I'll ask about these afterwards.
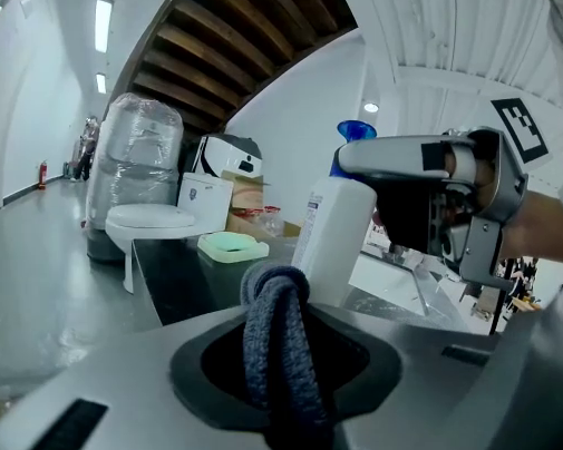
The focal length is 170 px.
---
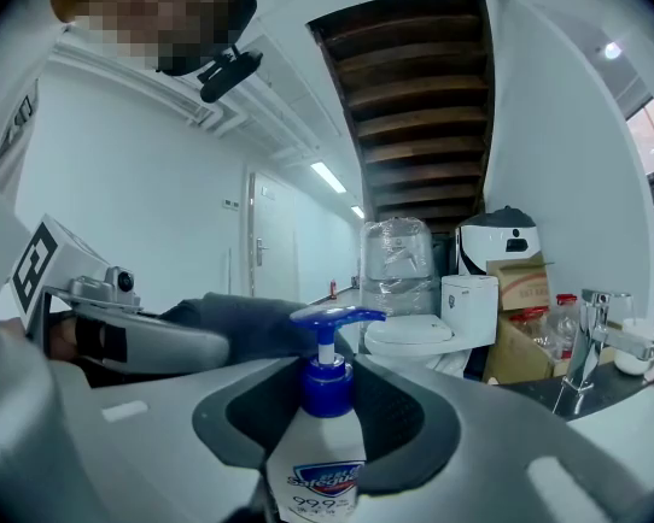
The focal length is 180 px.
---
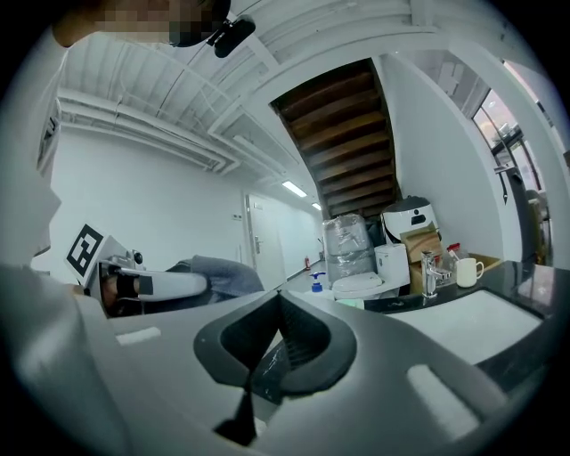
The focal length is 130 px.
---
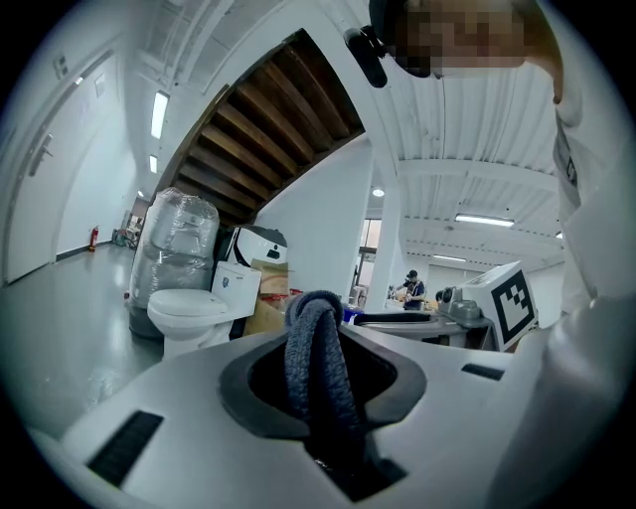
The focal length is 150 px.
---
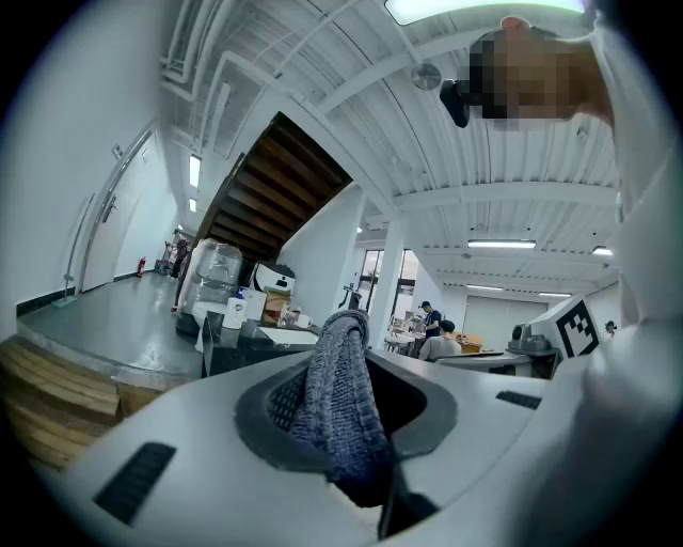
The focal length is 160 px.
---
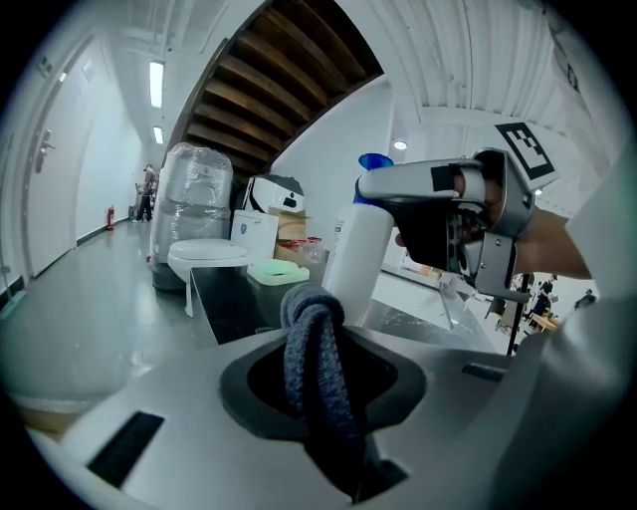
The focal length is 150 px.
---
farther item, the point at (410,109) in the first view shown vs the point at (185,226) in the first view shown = the point at (410,109) in the first view shown
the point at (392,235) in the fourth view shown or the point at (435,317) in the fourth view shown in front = the point at (435,317) in the fourth view shown
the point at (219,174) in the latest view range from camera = 3.0ft
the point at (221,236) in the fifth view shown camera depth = 7.4ft
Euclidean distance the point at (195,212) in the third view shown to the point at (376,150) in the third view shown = 8.7ft
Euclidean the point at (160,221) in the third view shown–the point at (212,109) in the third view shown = 4.7ft
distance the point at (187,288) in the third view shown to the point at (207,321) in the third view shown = 0.3ft
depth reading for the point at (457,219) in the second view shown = 6.2ft
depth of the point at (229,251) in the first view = 0.8ft
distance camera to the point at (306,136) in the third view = 5.2ft
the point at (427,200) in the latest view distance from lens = 0.3ft
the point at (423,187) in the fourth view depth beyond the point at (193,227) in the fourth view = 4.2ft
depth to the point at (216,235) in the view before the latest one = 7.3ft
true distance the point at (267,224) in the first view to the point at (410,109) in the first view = 7.4ft
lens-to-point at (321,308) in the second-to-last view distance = 6.0ft
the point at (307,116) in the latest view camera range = 4.5ft
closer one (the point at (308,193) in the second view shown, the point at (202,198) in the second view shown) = the point at (202,198) in the second view shown
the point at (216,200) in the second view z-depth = 5.4ft
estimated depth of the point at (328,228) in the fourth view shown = 4.9ft
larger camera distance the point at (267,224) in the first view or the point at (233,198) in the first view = the point at (267,224) in the first view
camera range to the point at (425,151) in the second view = 4.6ft
